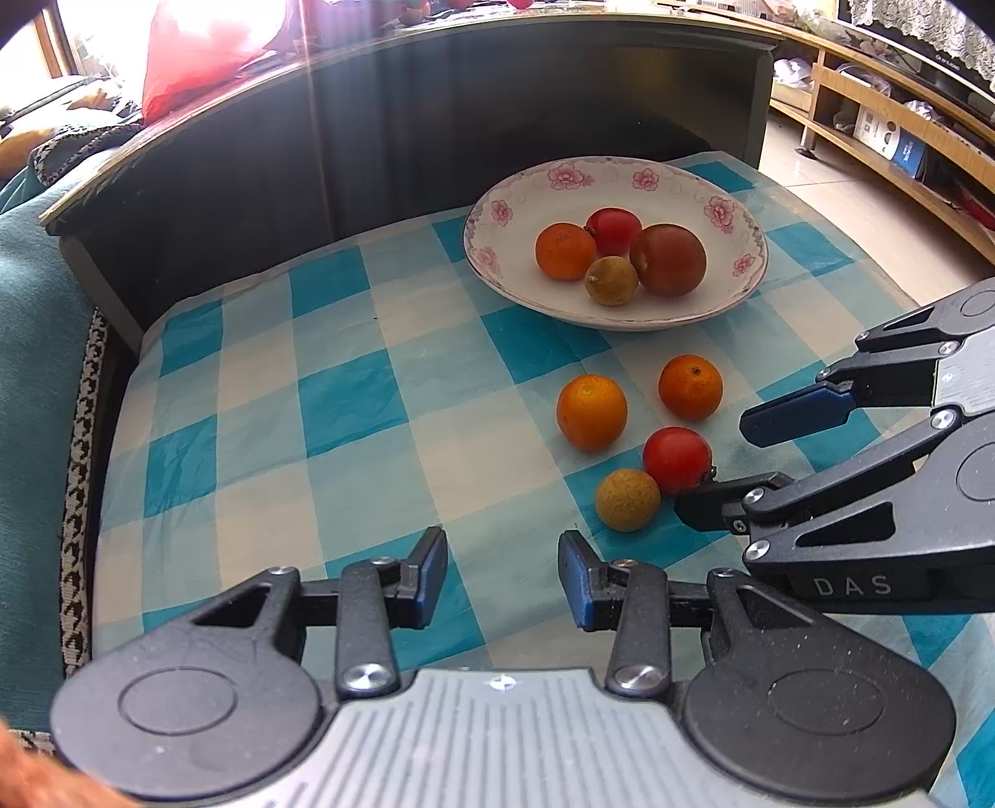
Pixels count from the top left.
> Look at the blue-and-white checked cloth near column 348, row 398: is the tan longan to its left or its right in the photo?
Right
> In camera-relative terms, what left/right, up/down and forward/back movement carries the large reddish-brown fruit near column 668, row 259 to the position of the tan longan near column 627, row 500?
3.8 centimetres to the left, 11.5 centimetres down, 4.6 centimetres back
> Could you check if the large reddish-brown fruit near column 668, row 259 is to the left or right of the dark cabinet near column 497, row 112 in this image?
Right
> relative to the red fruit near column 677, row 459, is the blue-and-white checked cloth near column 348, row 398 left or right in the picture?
Left
